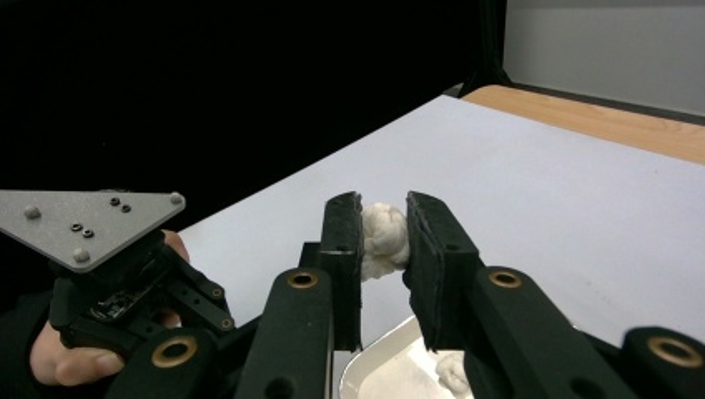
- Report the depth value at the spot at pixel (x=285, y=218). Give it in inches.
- Roughly 18.0 inches from the viewpoint.
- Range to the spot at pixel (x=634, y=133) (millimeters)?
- Approximately 410 millimeters.
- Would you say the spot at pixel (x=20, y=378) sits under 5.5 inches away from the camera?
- no
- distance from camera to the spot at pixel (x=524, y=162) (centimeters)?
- Depth: 40.1 centimeters.
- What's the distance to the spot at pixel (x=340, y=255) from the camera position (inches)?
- It's roughly 3.0 inches from the lens.
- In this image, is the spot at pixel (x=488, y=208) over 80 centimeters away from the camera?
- no
